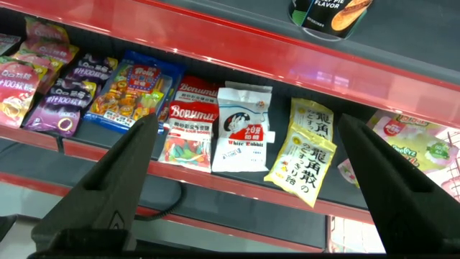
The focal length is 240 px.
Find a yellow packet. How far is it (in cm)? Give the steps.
Location: (302, 162)
Edge pixels: (279, 153), (324, 175)
Span in pixels = sqrt((324 - 279)^2 + (175 - 153)^2) = 50 px
Physical span ≈ 12.7 cm
Distance = focal length * physical span / span in pixels = 240 * 12.7 / 50 = 61.0 cm
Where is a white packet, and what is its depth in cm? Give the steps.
Location: (240, 157)
Edge pixels: (239, 171), (243, 90)
Span in pixels = sqrt((243 - 239)^2 + (171 - 90)^2) = 81 px
Physical span ≈ 21.5 cm
Distance = focal length * physical span / span in pixels = 240 * 21.5 / 81 = 63.7 cm
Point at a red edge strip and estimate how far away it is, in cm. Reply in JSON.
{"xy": [48, 188], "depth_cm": 89.0}
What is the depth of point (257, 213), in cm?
93.0
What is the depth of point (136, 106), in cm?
59.1
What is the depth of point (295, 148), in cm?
62.5
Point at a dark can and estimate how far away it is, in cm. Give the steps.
Location: (329, 16)
Edge pixels: (292, 19), (360, 19)
Span in pixels = 360 - 292 = 68 px
Physical span ≈ 5.8 cm
Distance = focal length * physical span / span in pixels = 240 * 5.8 / 68 = 20.5 cm
